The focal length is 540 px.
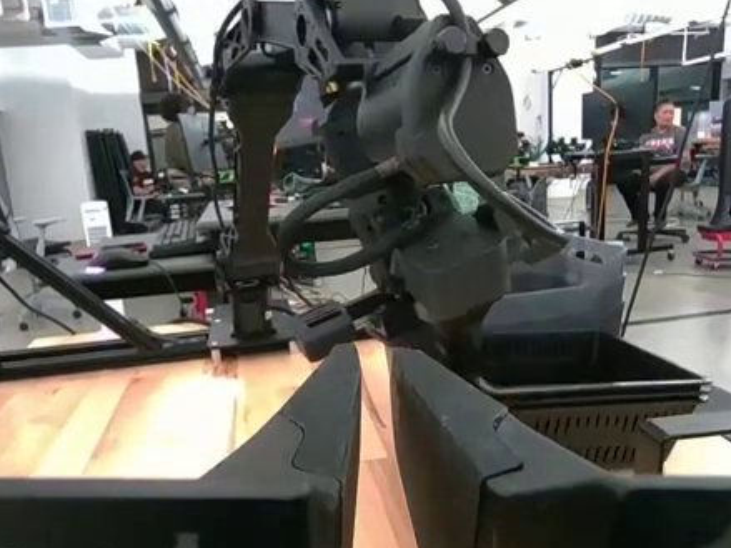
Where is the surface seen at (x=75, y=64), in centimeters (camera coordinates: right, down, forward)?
(-232.2, -168.3, 415.2)

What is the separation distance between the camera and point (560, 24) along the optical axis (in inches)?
189.31

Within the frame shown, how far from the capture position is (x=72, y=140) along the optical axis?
4.258m

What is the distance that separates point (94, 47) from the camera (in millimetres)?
4139

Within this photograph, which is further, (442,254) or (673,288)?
(673,288)

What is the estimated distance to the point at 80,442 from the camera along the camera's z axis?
1.685 feet

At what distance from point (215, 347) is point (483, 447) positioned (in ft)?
2.238

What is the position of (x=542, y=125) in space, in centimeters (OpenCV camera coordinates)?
(155.2, -131.1, 488.6)

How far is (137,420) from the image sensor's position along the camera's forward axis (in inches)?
21.93

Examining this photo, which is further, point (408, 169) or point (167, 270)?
point (167, 270)

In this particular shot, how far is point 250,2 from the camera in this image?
0.455 meters

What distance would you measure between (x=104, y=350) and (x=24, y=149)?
445.4 centimetres

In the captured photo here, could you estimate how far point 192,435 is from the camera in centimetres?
52.4

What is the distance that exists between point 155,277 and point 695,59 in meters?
5.358

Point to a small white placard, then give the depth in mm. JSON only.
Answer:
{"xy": [99, 220], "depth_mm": 2652}

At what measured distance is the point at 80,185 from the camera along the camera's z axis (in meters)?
4.323

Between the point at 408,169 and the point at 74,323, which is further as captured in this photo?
the point at 74,323

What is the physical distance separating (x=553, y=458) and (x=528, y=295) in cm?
38.7
